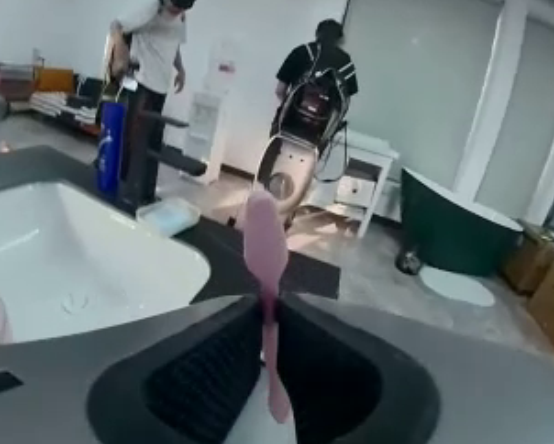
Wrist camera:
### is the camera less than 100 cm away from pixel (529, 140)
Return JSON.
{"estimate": false}

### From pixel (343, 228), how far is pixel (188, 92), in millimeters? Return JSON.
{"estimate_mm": 2180}

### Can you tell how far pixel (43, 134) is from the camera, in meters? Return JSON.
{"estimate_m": 2.422}

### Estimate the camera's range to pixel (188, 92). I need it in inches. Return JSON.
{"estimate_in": 107.8}

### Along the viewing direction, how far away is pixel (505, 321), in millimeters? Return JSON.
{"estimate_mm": 1690}

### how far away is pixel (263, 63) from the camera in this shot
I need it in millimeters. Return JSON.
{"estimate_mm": 2451}

